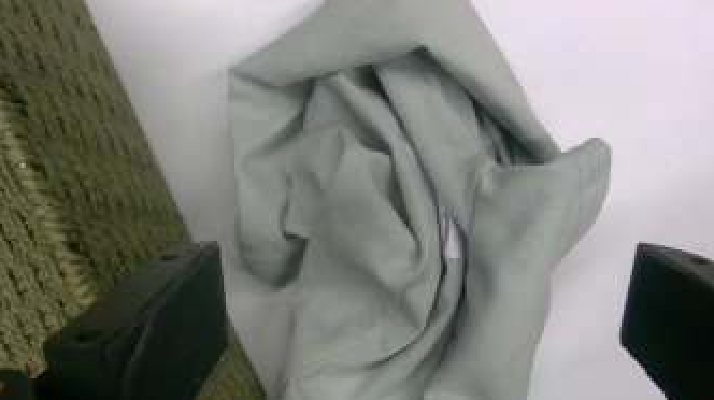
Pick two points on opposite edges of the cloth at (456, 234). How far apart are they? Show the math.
Real span ≈ 16.5 cm
Endpoints: (237, 247), (587, 227)
Span in the image = √((587 − 237)² + (247 − 227)²) = 351 px
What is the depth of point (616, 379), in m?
0.274
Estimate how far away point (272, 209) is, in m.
0.232
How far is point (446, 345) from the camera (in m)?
0.213
